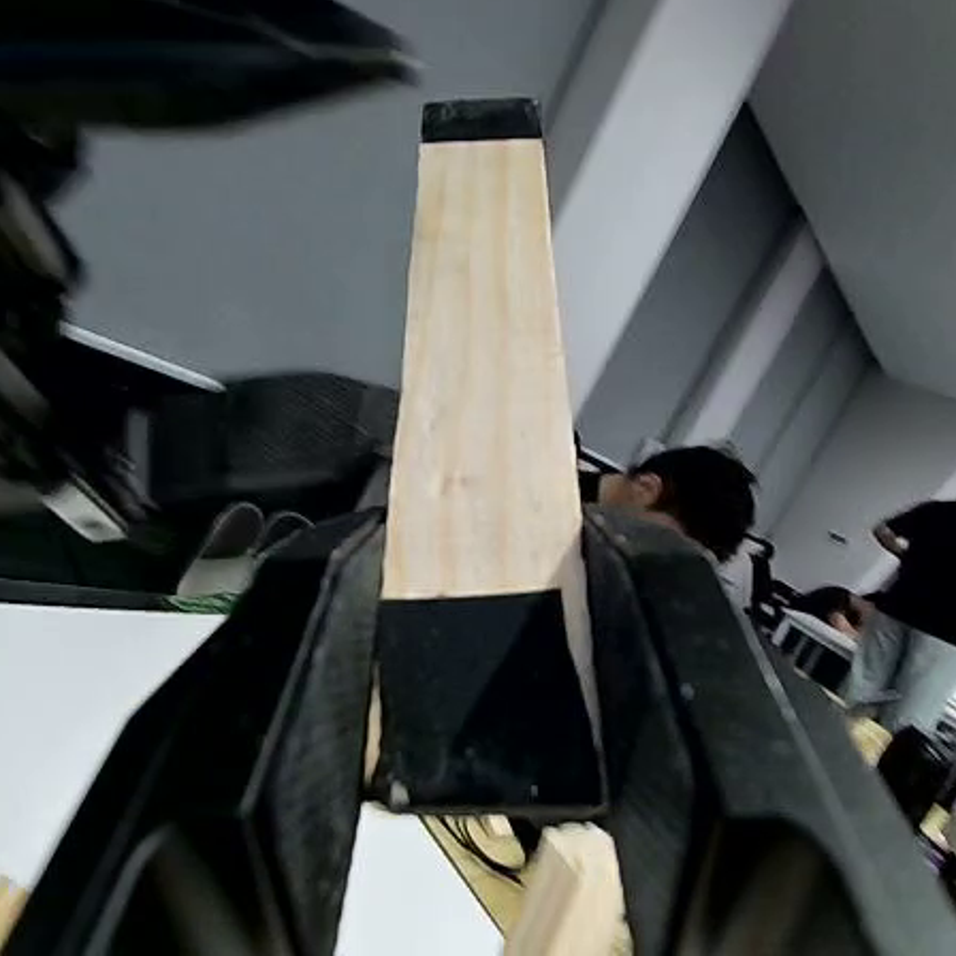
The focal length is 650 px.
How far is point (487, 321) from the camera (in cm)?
11.9
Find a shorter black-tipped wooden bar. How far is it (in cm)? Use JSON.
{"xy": [466, 118], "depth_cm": 14.6}
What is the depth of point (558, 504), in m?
0.099
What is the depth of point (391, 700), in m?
0.084
